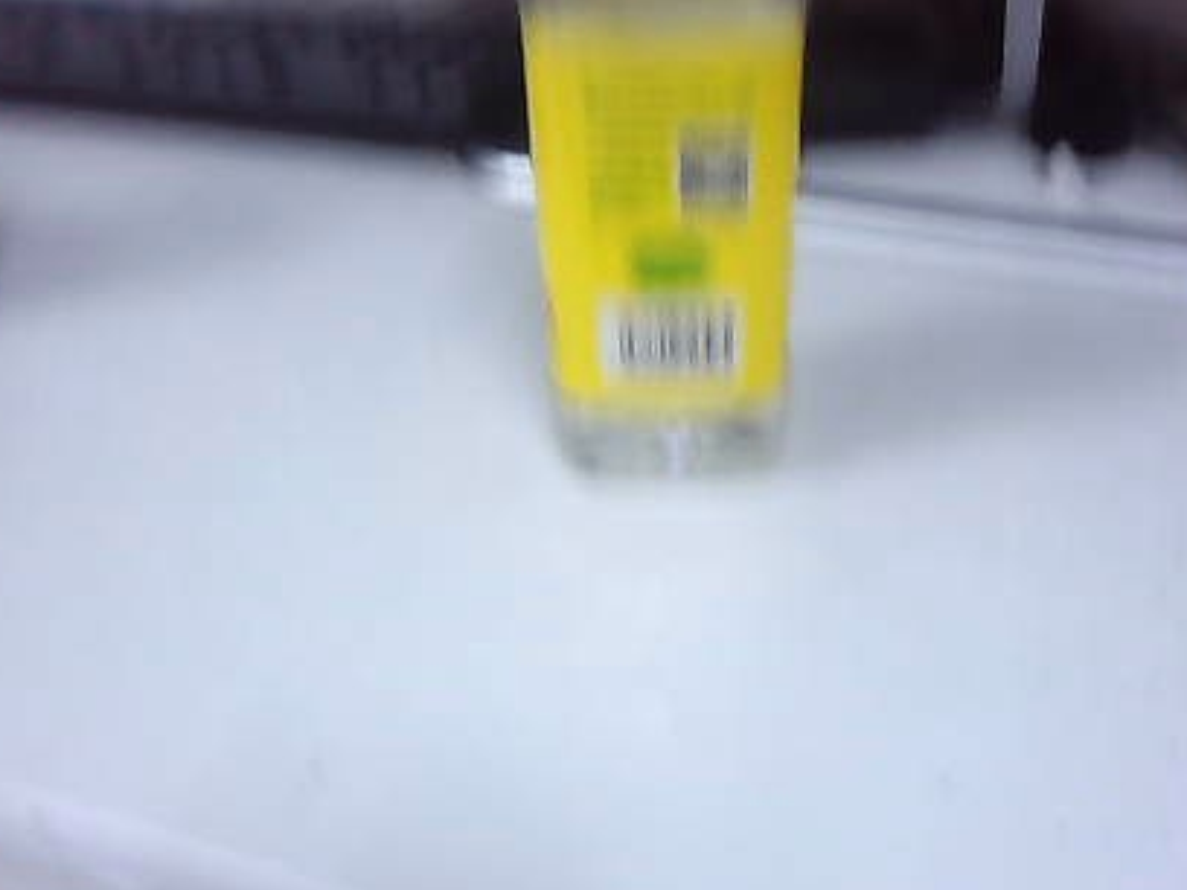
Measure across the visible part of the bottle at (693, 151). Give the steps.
True size ≈ 5.5 cm
Edge pixels: (533, 151), (798, 151)
Apparent size = 798 - 533 = 265 px
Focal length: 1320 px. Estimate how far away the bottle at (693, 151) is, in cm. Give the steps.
Distance from the camera = focal length × true size / apparent size = 1320 × 5.5 / 265 = 27.4 cm
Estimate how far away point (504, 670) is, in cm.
25.5
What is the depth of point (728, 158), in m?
0.269
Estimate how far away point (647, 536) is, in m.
0.293
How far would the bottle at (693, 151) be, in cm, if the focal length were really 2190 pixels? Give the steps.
Distance from the camera = focal length × true size / apparent size = 2190 × 5.5 / 265 = 45.5 cm
